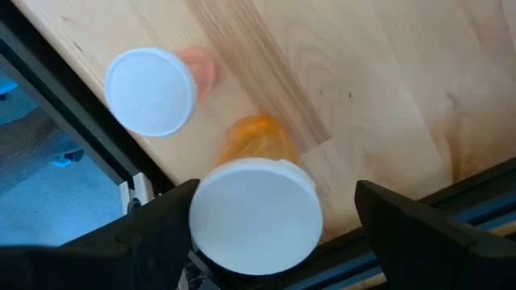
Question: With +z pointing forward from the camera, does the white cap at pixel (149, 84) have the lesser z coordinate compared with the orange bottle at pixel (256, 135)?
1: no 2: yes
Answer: 2

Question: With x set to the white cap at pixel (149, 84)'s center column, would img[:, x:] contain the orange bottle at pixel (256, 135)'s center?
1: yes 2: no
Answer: 1

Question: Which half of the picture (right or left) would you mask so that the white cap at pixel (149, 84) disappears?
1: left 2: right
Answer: 1

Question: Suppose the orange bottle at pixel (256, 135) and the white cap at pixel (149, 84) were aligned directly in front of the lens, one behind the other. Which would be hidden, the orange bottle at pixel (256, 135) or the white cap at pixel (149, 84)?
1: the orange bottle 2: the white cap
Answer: 1

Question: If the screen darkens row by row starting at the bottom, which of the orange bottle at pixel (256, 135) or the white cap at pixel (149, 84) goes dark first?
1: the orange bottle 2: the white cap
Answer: 1

